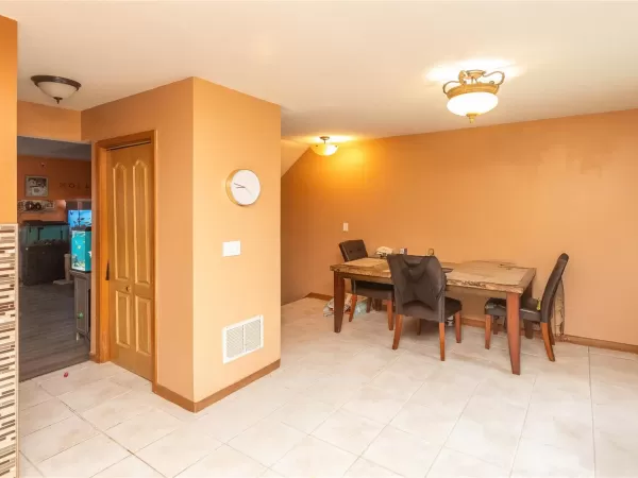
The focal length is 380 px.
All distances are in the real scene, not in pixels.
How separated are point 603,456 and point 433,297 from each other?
5.26ft

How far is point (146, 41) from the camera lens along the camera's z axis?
2.13 meters

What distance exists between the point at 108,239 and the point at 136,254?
46 cm

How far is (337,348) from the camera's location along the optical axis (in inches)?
150

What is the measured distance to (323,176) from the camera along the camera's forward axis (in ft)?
18.5

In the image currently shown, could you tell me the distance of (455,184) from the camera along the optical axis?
449 centimetres

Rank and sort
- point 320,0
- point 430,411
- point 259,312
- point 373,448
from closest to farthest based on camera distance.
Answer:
point 320,0, point 373,448, point 430,411, point 259,312

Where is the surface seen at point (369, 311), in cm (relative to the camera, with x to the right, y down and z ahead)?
(68, 97, 510)

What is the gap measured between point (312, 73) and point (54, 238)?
23.8ft

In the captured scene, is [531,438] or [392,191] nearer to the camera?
[531,438]

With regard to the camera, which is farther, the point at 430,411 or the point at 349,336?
the point at 349,336

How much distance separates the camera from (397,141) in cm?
491

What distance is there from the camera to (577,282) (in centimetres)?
377

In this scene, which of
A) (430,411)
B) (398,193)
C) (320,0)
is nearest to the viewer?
(320,0)

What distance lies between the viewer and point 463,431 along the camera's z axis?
2349mm

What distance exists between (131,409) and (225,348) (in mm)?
723

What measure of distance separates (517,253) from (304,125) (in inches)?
108

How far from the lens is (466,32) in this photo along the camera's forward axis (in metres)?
1.96

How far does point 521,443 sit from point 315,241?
397cm

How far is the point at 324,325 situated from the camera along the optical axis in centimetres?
457

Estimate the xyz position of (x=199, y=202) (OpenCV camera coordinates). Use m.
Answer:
(-0.80, -0.25, 2.64)

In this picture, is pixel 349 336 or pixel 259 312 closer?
pixel 259 312

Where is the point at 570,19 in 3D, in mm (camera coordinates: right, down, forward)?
(1239, -1081, 1821)
